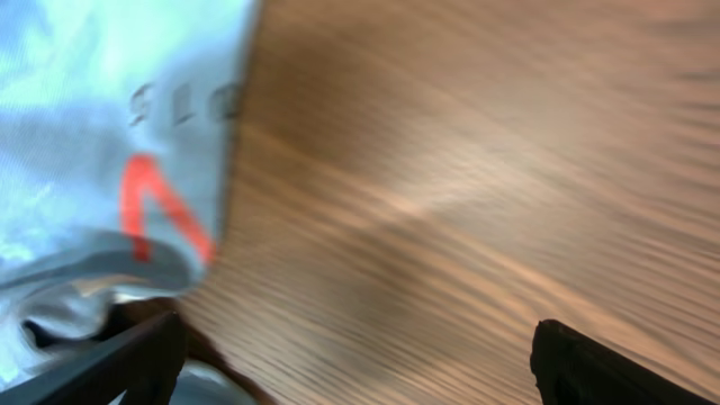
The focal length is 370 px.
Can you tell how far the spot at pixel (69, 311) is from the camera? Measure in centimeters. -> 13.6
Tell me the distance from the viewpoint to the spot at pixel (665, 61). Measure in centimeters. -> 14.9
How far does the spot at pixel (665, 61) sit from the spot at pixel (54, 339)? Measure in centimeters. -> 26.5
So how far away from us is the spot at pixel (561, 239) in this picture? Measure in centimeters. -> 15.7
Let me know the depth of the spot at pixel (54, 339). Measure in centimeters. -> 13.7
Say the depth of the spot at pixel (330, 378). Measure in centimeters. -> 16.5
Tell me how far into the scene the spot at pixel (375, 183) sits, measured from the camera. Measure in centimeters. -> 15.5
Quick one: depth of the spot at pixel (375, 272)? Measure in centimeters. -> 15.9
